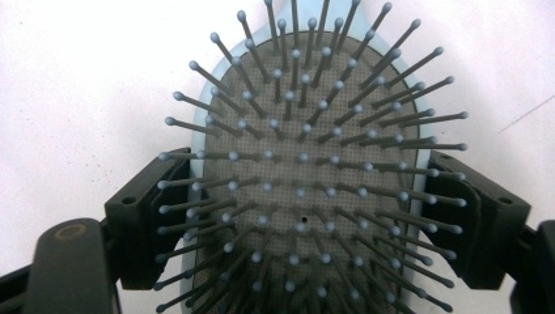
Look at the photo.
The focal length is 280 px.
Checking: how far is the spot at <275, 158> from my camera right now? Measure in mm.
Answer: approximately 81 millimetres
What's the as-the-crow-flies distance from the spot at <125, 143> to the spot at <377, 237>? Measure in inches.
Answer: approximately 3.6 inches
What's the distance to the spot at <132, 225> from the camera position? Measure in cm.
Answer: approximately 6.4 centimetres
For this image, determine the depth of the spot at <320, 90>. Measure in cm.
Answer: approximately 7.9 centimetres
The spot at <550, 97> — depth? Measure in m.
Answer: approximately 0.101 metres
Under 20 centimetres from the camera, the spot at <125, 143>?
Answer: yes
